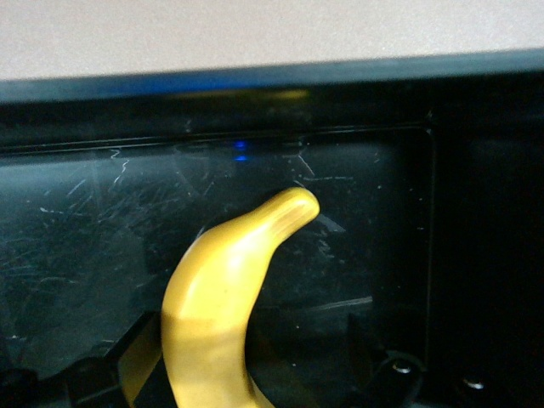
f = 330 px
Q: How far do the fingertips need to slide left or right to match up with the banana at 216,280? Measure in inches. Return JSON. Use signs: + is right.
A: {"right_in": -0.5}
